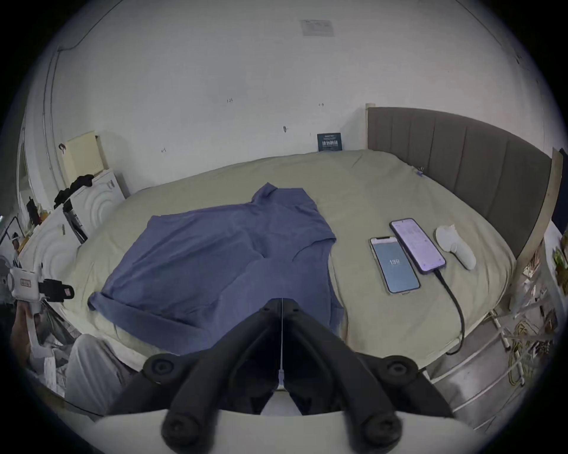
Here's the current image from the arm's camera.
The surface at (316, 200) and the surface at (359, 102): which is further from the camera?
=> the surface at (359, 102)
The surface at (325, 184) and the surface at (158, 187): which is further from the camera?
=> the surface at (158, 187)
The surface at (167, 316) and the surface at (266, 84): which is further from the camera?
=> the surface at (266, 84)
